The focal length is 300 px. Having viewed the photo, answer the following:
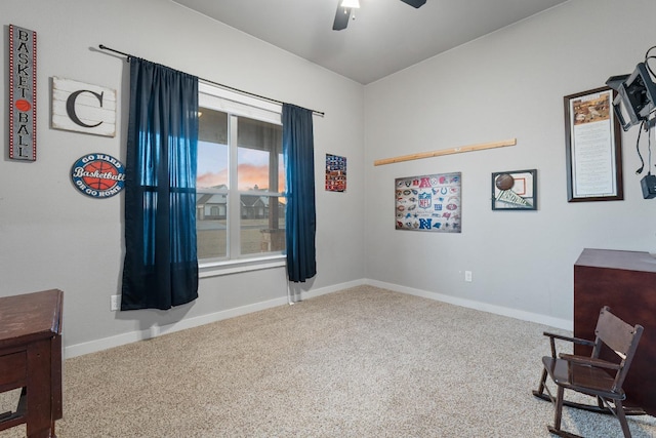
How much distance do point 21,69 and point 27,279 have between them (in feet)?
4.87

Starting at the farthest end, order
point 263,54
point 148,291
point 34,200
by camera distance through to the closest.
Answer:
point 263,54 > point 148,291 > point 34,200

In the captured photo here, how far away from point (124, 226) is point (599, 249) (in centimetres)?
404

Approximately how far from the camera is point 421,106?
154 inches

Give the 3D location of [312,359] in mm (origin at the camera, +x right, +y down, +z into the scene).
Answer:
(-119, 1055, 2271)

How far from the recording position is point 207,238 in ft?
10.4

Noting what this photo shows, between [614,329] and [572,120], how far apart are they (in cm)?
211

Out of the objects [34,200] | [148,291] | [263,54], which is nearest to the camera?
[34,200]

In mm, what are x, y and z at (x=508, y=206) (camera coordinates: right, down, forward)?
(1904, -129, 3182)

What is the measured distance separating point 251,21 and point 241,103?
804 millimetres

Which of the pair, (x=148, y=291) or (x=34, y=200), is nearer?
(x=34, y=200)

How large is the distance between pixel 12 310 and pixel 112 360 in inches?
53.4

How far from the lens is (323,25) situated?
3.13 m

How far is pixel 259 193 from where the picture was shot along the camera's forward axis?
3.53 m

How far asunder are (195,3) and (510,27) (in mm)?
3162

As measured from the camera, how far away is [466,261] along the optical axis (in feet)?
11.5

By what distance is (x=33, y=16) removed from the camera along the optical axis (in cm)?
218

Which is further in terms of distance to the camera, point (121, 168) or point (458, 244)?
point (458, 244)

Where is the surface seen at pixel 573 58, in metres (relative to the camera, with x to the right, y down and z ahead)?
(2.25, -1.47, 2.78)

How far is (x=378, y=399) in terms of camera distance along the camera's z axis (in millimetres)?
1781

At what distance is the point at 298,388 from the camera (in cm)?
190

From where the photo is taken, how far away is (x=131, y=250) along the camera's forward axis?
2547mm
